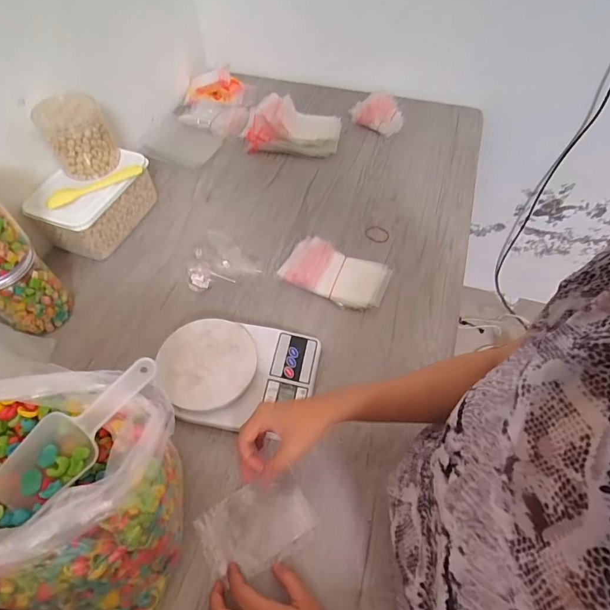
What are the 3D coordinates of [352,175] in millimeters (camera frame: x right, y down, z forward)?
(101, -277, 872)

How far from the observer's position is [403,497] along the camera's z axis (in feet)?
1.287

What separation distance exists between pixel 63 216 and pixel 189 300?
22.8 centimetres

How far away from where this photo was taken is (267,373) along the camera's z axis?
563 millimetres

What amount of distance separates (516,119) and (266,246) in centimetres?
79.3

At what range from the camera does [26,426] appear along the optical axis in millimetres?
359

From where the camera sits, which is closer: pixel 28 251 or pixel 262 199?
pixel 28 251

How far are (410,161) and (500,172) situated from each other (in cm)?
43.3

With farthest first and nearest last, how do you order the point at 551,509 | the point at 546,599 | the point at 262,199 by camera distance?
the point at 262,199 → the point at 551,509 → the point at 546,599

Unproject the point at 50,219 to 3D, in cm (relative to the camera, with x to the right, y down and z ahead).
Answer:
(-39.2, -13.2, 63.1)

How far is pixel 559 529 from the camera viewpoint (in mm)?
207

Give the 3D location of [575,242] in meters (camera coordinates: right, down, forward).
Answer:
(0.878, -0.202, 1.327)

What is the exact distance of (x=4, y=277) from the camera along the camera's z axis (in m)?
0.528

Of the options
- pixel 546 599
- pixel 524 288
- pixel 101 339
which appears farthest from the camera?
pixel 524 288

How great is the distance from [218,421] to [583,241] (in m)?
1.326

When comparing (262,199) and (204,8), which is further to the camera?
(204,8)

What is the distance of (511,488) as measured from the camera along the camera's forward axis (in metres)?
0.240

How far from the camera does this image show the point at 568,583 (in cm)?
18.7

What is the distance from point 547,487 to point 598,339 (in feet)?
0.286

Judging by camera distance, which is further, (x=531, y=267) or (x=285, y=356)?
(x=531, y=267)

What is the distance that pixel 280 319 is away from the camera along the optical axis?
648 mm

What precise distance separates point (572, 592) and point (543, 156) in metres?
1.233

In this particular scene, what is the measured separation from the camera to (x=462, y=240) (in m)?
0.755
